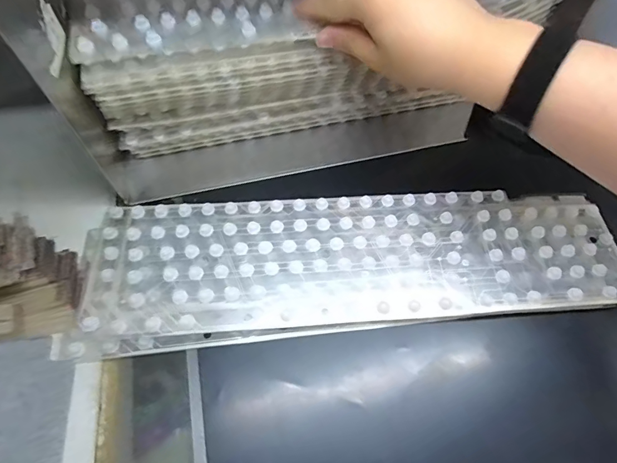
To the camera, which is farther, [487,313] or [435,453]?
[487,313]

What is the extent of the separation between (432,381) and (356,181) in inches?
9.80

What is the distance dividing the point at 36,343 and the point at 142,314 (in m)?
0.08

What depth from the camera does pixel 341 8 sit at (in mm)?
292

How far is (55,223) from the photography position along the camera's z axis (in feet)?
1.22

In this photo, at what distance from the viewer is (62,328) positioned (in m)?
0.32

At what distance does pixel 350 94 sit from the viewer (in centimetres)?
39.5

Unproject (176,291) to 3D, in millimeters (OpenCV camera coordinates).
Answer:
(-98, 45, 316)

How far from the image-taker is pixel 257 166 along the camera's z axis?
0.44m

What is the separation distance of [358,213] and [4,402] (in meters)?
0.28

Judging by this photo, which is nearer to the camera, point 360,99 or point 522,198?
point 522,198

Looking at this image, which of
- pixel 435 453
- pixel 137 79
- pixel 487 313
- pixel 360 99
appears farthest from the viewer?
pixel 360 99

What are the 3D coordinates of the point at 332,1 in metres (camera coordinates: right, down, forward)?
(0.018, -0.165, 0.294)

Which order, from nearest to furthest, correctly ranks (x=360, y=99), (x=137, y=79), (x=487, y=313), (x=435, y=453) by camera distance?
(x=435, y=453) → (x=487, y=313) → (x=137, y=79) → (x=360, y=99)

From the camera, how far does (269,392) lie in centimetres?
28.0

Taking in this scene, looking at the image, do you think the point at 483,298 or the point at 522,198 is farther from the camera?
the point at 522,198

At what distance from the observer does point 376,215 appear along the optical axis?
0.35 m

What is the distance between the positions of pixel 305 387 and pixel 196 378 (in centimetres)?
7.7

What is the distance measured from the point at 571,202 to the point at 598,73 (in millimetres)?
163

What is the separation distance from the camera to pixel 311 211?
35.2 centimetres

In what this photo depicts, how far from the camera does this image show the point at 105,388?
295mm

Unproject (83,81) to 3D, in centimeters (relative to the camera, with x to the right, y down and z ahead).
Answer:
(-16.8, -11.3, 32.4)

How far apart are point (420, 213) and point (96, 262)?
10.49 inches
